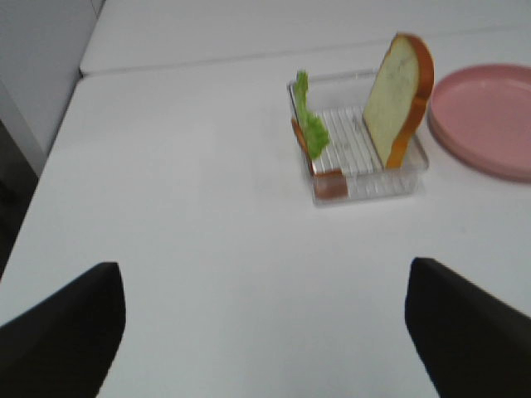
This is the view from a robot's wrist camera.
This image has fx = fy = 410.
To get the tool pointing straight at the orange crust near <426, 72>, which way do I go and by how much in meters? 0.174 meters to the right, 0.026 meters up
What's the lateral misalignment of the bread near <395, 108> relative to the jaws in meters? 0.159 meters to the right
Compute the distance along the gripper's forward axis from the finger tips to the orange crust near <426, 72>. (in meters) 0.337 meters
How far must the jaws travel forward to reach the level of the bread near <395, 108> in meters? 0.377 meters
